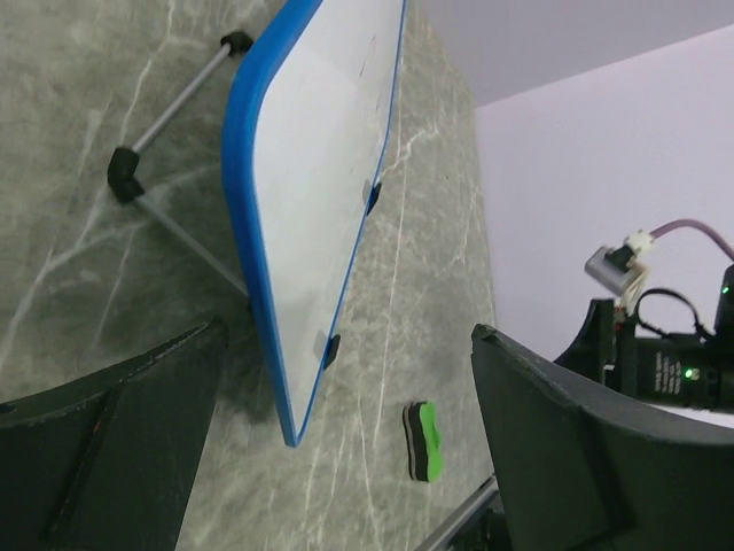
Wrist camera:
the small green eraser at (x=419, y=413) overall length (meters) = 0.074
depth of the board at (x=312, y=92) (meters) = 0.129
